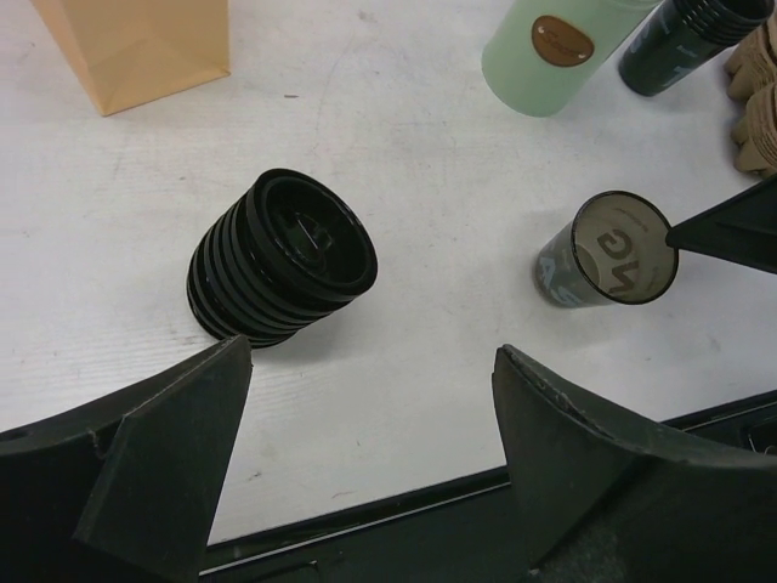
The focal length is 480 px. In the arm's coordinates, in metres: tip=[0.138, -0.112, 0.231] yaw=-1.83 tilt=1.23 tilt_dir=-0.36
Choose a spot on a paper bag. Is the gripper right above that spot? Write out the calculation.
Paper bag: pixel (134, 51)
Where the gripper would land: (300, 412)
Error right in the picture ≈ -0.143 m
Error up in the picture ≈ 0.242 m
Picture right, in the arm's axes = (cos(yaw), sin(yaw)) = (cos(-1.83), sin(-1.83)) = (-0.256, -0.967)
Picture up, in the arm's axes = (-sin(yaw), cos(yaw)) = (0.967, -0.256)
Move = error right · picture right + error up · picture up = -0.143 · (-0.256, -0.967) + 0.242 · (0.967, -0.256) = (0.271, 0.076) m
New position = tip + move = (0.138, -0.112) + (0.271, 0.076) = (0.409, -0.036) m
Distance to move = √(0.271² + 0.076²) = 0.281 m
Lined up (within 0.02 m)? 0.281 ≥ 0.02, so no
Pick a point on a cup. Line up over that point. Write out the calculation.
Cup: pixel (611, 258)
Where the gripper would land: (300, 412)
Error right in the picture ≈ 0.243 m
Error up in the picture ≈ 0.131 m
Picture right, in the arm's axes = (cos(yaw), sin(yaw)) = (cos(-1.83), sin(-1.83)) = (-0.256, -0.967)
Picture up, in the arm's axes = (-sin(yaw), cos(yaw)) = (0.967, -0.256)
Move = error right · picture right + error up · picture up = 0.243 · (-0.256, -0.967) + 0.131 · (0.967, -0.256) = (0.064, -0.269) m
New position = tip + move = (0.138, -0.112) + (0.064, -0.269) = (0.202, -0.381) m
Distance to move = √(0.064² + (-0.269)²) = 0.277 m
Lined up before the move (within 0.02 m)? 0.277 ≥ 0.02, so no
